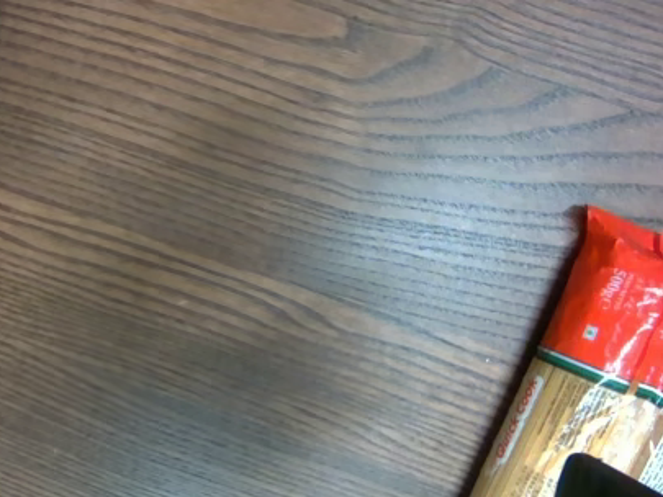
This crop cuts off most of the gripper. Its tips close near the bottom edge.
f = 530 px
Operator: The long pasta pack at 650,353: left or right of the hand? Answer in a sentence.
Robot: For alignment with the long pasta pack at 650,353, the direction of travel is right.
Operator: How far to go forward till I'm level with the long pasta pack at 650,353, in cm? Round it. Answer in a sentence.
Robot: In the pointing direction, the distance still to close between the jaws and the long pasta pack at 650,353 is 11cm.
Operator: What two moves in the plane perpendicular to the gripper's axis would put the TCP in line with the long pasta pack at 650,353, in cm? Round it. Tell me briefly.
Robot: You'd move 16cm to the right and 4cm down.
